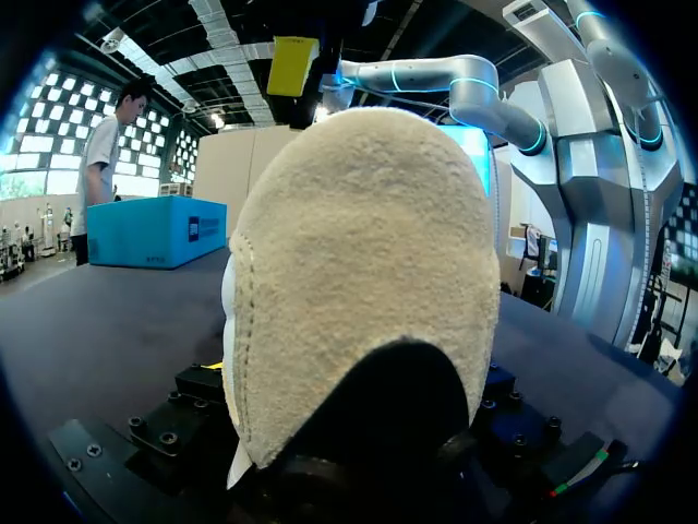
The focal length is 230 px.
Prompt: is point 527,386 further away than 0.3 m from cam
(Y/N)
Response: N

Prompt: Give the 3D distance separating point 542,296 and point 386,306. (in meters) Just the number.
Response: 2.6

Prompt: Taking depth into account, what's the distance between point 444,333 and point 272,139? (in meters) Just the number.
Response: 2.6

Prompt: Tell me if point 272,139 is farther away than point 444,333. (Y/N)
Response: Y

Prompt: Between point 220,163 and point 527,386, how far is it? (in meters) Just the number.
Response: 2.8

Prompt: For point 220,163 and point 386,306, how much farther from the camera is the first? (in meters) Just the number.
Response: 2.1

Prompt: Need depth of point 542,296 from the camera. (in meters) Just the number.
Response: 1.7

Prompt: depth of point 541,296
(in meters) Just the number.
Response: 1.7

